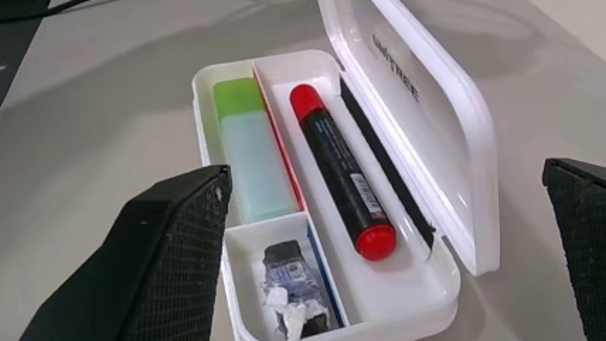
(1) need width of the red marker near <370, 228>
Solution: 1.7 cm
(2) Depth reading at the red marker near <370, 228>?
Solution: 23.0 cm
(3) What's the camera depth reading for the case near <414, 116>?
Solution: 24.8 cm
